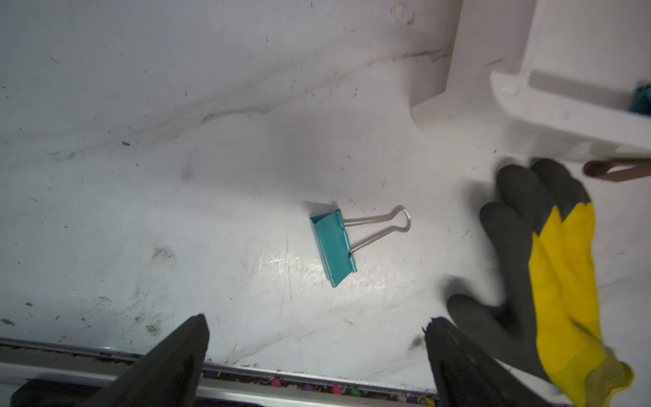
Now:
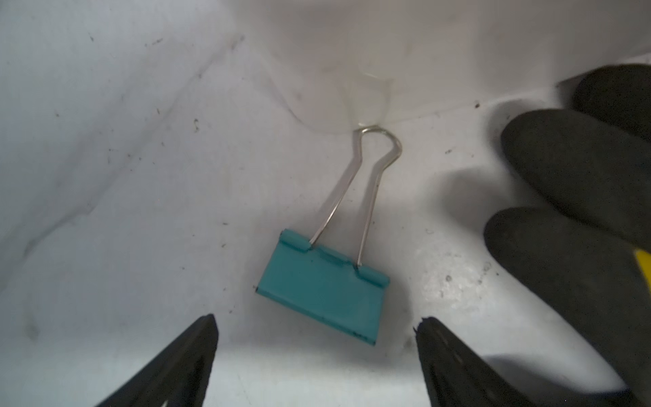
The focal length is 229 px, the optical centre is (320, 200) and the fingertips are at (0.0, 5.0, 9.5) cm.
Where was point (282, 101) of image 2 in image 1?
[410, 104]
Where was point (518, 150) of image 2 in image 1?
[505, 178]
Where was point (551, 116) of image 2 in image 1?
[524, 170]
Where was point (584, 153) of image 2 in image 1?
[529, 190]
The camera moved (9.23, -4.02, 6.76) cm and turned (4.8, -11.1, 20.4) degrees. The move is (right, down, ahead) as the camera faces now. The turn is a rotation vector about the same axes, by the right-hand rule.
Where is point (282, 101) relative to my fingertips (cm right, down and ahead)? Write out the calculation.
Same point in image 1: (410, 104)
Lens distortion: small
With the camera's turn undone = (410, 104) rotated by (-4.8, 11.1, -20.4) degrees = (421, 85)
Parallax in x = 421 - 282 = 139 px
Pixels from centre = 421 - 320 = 101 px
Depth = (focal length × move right - pixels from centre × move ahead) / parallax = (229 × 9.23 - 101 × 6.76) / 139 = (2113.67 - 682.76) / 139 = 1430.91 / 139 = 10.3 cm
Right of the camera ≈ -1.7 cm
Down from the camera ≈ -4.2 cm
From the fingertips = (right, down, depth) - fingertips = (-1.7, -4.2, 10.3) - (0.0, 5.0, 9.5) = (-1.7, -9.2, 0.8) cm
Between the fingers? no
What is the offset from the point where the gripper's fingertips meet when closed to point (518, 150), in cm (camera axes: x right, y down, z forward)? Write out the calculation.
Same point in image 1: (505, 178)
Lens distortion: small
With the camera's turn undone = (505, 178) rotated by (-4.8, 11.1, -20.4) degrees = (566, 111)
Parallax in x = 566 - 518 = 48 px
Pixels from centre = 566 - 320 = 246 px
Depth = (focal length × move right - pixels from centre × move ahead) / parallax = (229 × 9.23 - 246 × 6.76) / 48 = (2113.67 - 1662.96) / 48 = 450.71 / 48 = 9.4 cm
Right of the camera = (x - centre x) × depth / focal length = (518 - 320) × 9.4 / 229 = 8.1 cm
Down from the camera = (y - centre y) × depth / focal length = (150 - 200) × 9.4 / 229 = -2.1 cm
From the fingertips = (right, down, depth) - fingertips = (8.1, -2.1, 9.4) - (0.0, 5.0, 9.5) = (8.1, -7.1, -0.1) cm
Between the fingers? no
